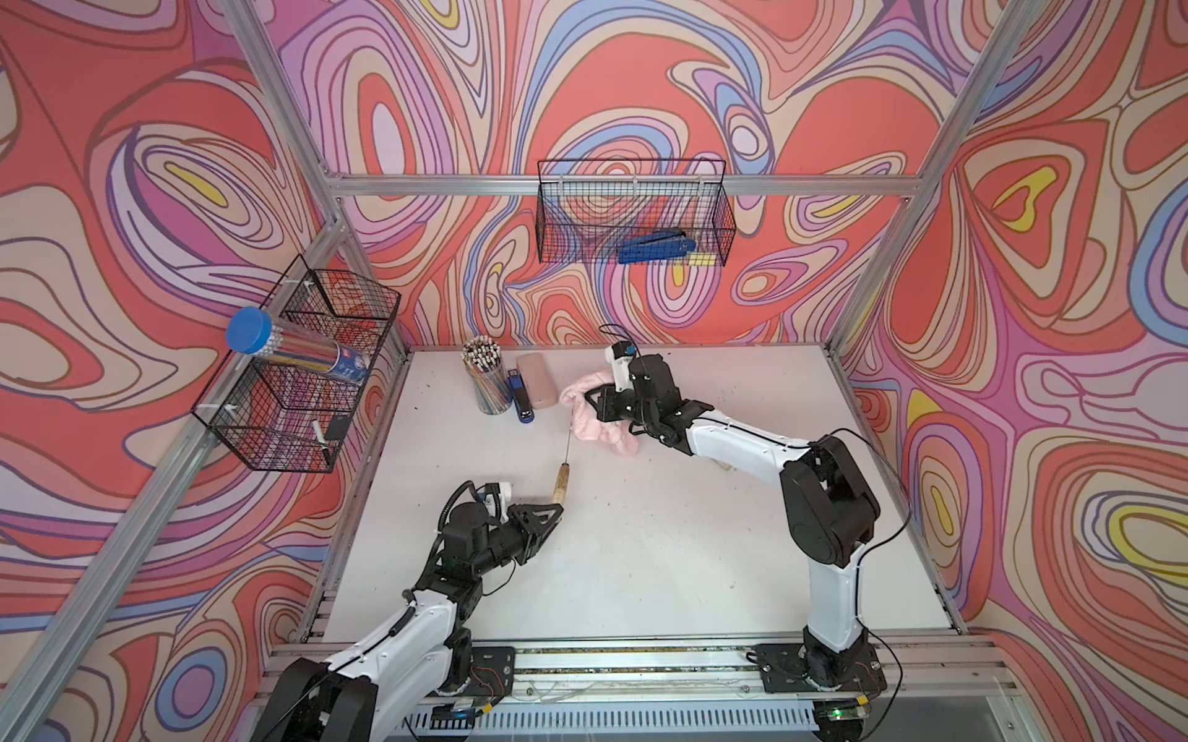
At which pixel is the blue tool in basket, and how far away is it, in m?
(676, 245), 0.874 m
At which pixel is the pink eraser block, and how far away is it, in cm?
(541, 394), 110.2 cm
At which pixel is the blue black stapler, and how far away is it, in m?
(519, 393), 1.082 m
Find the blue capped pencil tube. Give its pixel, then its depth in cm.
(252, 331), 63.4 cm
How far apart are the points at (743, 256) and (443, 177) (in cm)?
66.8
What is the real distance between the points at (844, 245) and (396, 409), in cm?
112.3
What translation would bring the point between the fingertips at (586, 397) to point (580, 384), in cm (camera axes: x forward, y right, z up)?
-2.1, -1.2, 2.5
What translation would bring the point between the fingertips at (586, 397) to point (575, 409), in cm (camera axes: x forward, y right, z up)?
-1.3, -2.2, -2.4
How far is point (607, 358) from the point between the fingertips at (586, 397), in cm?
10.8
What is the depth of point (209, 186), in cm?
65.4
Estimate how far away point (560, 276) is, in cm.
110.2
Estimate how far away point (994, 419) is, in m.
0.757
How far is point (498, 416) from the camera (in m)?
1.089
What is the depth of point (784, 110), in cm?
83.6
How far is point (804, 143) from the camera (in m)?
0.872
